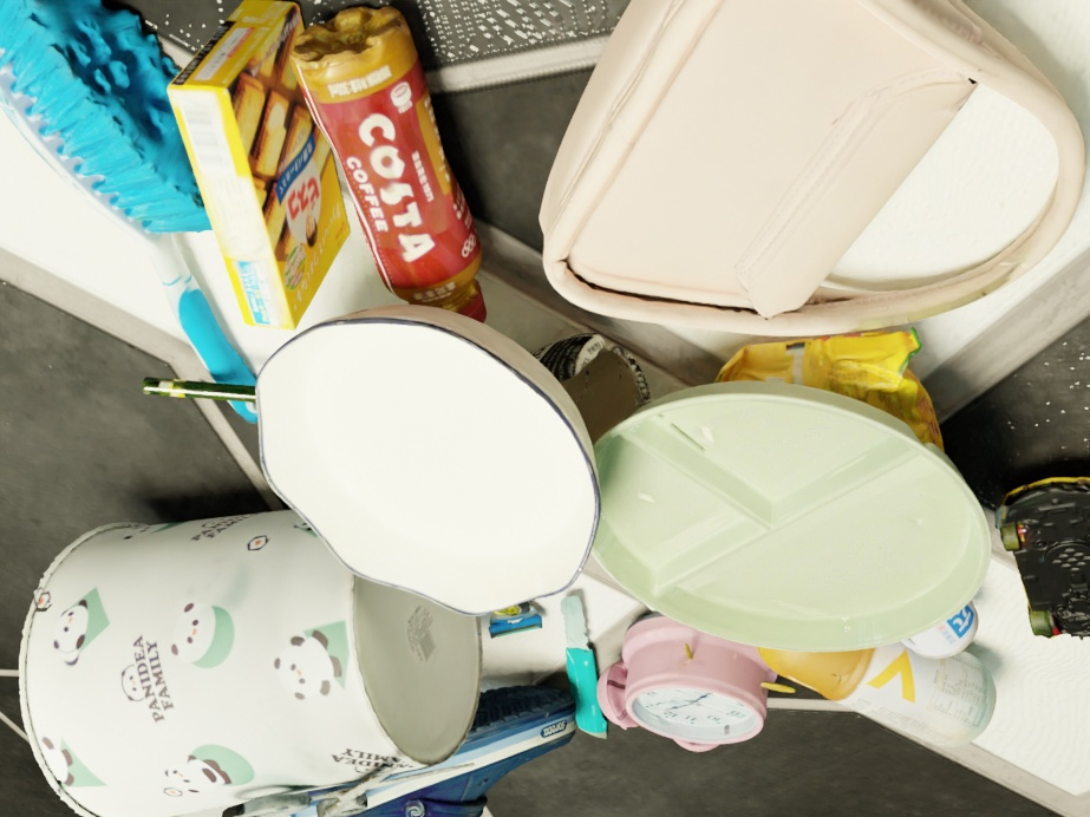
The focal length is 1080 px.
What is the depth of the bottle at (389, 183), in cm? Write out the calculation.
Edge pixels: (355, 6), (457, 313)
Physical span parallel to the image plane ≈ 16.5 cm
Span in the image = √((457 - 355)² + (313 - 6)²) = 324 px
Distance from the camera = focal length × physical span / span in the image = 1080 × 16.5 / 324 = 55.0 cm
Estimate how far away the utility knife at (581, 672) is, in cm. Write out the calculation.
Edge pixels: (568, 592), (594, 736)
Physical span parallel to the image plane ≈ 12.1 cm
Span in the image = √((594 - 568)² + (736 - 592)²) = 146 px
Distance from the camera = focal length × physical span / span in the image = 1080 × 12.1 / 146 = 89.5 cm
